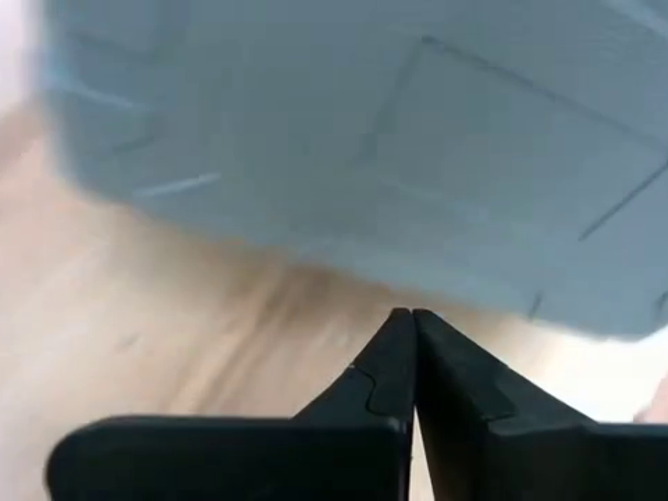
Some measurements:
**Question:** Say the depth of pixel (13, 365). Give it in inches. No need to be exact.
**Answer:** Approximately 5 inches.

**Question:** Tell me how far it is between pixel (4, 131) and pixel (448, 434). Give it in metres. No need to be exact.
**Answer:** Looks like 0.17 metres.

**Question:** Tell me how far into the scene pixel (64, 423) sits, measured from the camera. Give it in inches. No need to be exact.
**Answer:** Pixel (64, 423) sits about 5 inches away.

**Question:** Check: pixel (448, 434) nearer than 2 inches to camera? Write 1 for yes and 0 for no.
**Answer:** 0

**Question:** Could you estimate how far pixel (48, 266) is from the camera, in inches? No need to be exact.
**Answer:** It's about 6 inches away.

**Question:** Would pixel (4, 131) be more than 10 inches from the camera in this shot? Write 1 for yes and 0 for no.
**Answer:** 0

